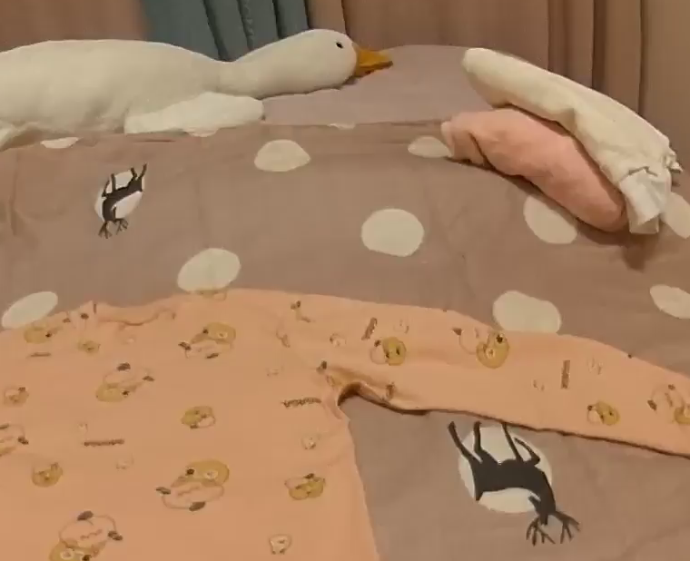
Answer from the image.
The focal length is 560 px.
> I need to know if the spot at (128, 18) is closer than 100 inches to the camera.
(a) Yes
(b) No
(a) Yes
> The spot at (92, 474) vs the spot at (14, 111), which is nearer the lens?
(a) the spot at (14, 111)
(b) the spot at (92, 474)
(b) the spot at (92, 474)
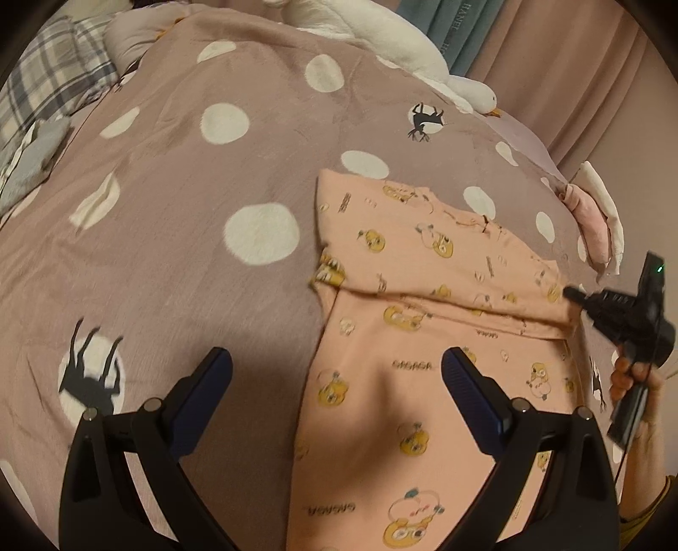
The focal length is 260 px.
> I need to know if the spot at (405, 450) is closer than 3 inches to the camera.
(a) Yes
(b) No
(b) No
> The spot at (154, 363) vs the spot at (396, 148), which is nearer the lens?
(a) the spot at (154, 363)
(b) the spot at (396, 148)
(a) the spot at (154, 363)
